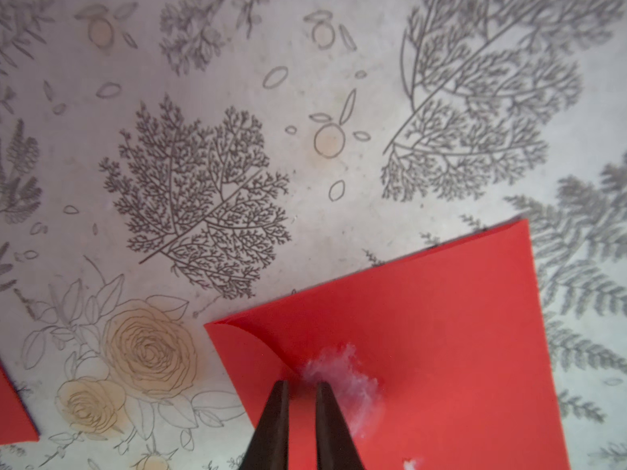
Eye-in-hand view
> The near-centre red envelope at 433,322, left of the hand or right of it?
right
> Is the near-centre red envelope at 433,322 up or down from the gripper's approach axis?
up
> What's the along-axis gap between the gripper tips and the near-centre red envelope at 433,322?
0.006 m
